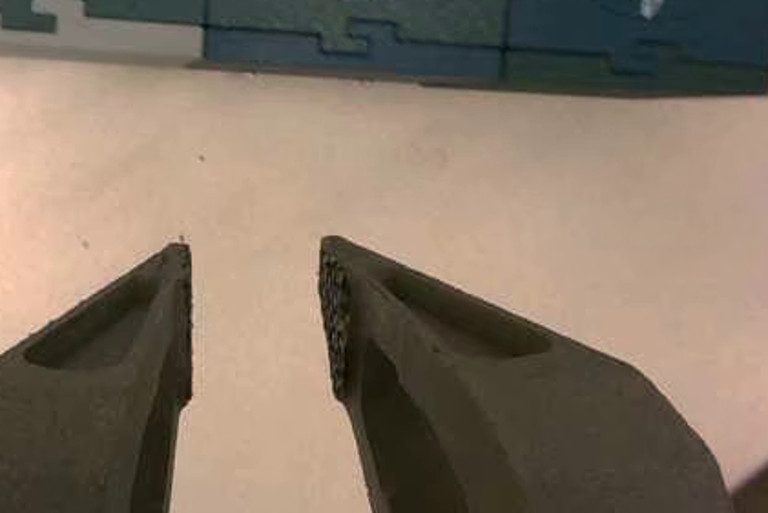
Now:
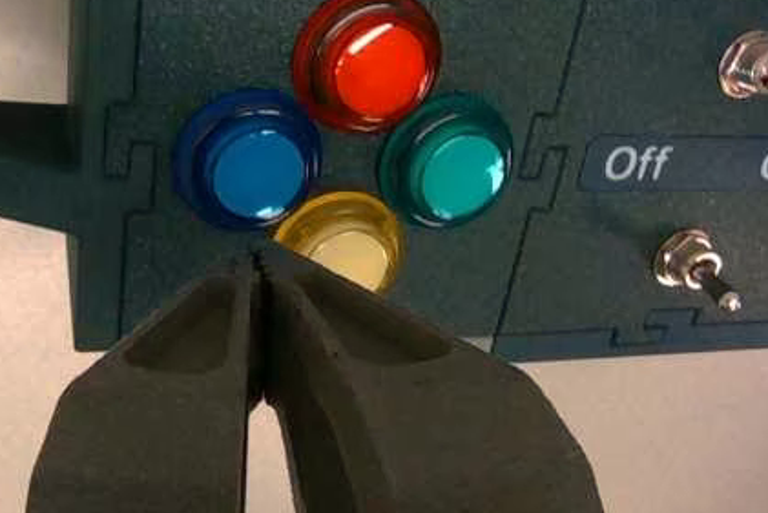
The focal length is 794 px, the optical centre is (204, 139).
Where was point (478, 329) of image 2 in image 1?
[189, 20]
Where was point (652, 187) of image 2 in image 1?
out of view
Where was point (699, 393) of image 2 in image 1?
[560, 297]
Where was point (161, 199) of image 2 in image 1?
out of view
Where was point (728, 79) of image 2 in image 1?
out of view
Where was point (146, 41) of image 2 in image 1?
out of view
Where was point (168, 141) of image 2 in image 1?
out of view
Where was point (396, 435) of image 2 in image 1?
on the gripper
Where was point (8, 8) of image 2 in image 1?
out of view
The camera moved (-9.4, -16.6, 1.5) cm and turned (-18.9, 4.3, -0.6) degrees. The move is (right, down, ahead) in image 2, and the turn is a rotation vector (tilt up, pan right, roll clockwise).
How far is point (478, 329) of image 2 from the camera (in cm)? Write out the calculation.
Same point in image 1: (189, 20)
Lens distortion: small
Without the rotation = (189, 20) rotated by (18.9, -4.3, 0.6) degrees = (126, -275)
Disparity in y = -275 - 329 = -604 px
Pixels from centre = -275 - 139 = -414 px
Depth = (focal length * move down - pixels from centre * move ahead) / disparity = (794 * (-16.6) - (-414) * 1.5) / (-604) = (-13180.4 - (-621)) / (-604) = -12559.4 / (-604) = 20.8 cm
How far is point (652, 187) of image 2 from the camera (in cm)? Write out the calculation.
Same point in image 1: out of view, so can't triangulate
Estimated depth ≈ 19.9 cm
